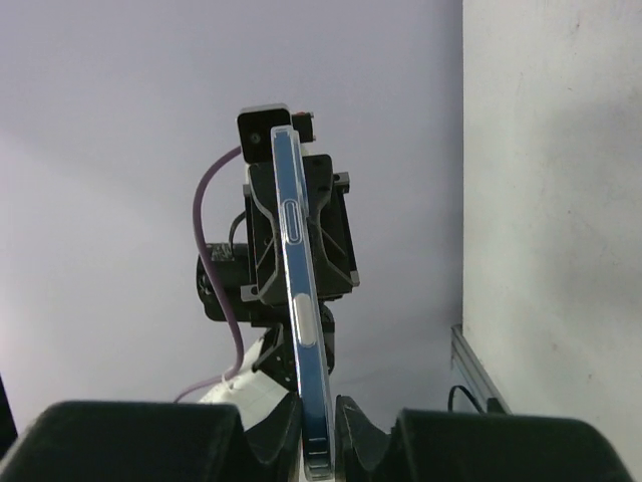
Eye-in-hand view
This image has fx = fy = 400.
Between the spot at 537,459 and the spot at 446,297, the nearer to the camera turns out to be the spot at 537,459.
The 3D distance between the spot at 438,291 and the spot at 537,459 comes to 67.3cm.
The range from the camera to the spot at 459,111 is 60.1cm.
In camera coordinates, the spot at 435,119 has a depth of 60.7cm.
Between the spot at 223,258 and the spot at 55,144, the greater distance from the camera belongs to the spot at 55,144.
The spot at 438,291 lies at roughly 68.0cm from the camera.
Taking depth into account, the spot at 435,119 and the spot at 223,258 are 41.7cm apart.
